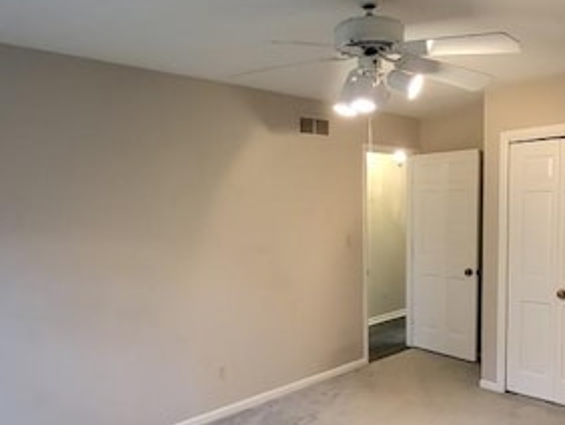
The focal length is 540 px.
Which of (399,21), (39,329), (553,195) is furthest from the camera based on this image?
(553,195)

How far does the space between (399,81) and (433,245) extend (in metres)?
3.02

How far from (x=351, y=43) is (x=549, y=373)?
9.87 ft

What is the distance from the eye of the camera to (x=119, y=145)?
140 inches

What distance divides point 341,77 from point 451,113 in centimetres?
190

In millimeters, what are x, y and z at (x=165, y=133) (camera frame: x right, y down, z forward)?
(-753, -504, 3754)

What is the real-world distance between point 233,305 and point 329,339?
1133mm

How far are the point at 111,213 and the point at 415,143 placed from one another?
3.26m

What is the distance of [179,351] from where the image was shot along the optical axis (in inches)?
150

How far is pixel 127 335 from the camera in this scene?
356 cm

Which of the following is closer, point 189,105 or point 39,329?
point 39,329

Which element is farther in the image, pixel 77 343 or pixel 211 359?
pixel 211 359

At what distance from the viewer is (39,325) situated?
10.6 feet

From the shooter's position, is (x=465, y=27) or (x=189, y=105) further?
(x=189, y=105)

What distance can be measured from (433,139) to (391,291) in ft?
7.62

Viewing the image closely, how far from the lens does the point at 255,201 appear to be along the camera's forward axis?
424 cm

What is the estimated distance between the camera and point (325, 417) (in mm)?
3842

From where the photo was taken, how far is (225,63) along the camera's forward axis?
3528 millimetres

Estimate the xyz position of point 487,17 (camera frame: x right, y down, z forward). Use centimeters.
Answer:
(99, -91, 257)

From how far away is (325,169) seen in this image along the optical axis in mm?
4743

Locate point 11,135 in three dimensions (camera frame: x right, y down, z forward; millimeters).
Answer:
(-1452, -398, 3160)

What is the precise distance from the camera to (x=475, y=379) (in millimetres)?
4478

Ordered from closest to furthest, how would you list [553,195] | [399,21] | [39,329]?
[399,21], [39,329], [553,195]
